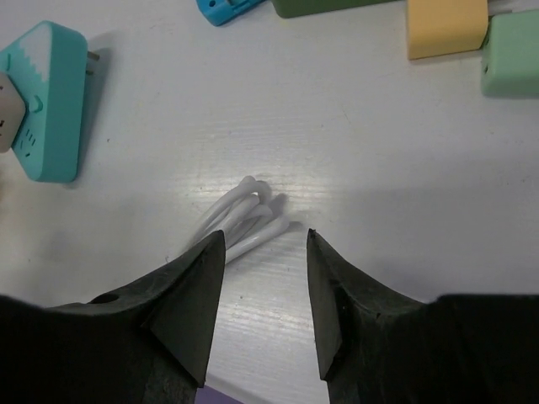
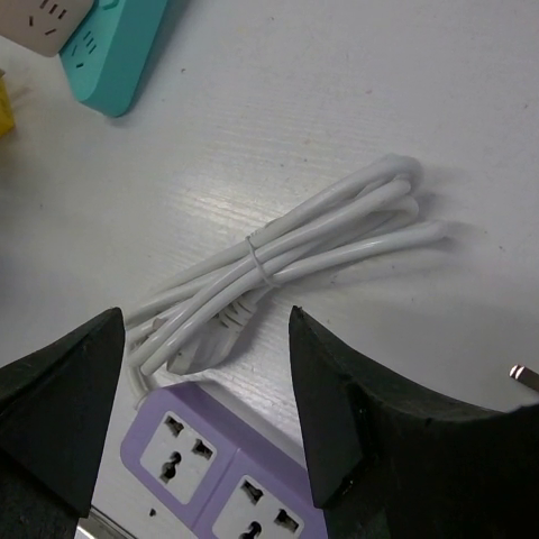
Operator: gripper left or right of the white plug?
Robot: Right
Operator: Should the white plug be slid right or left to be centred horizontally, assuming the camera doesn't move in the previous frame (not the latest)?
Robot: Right
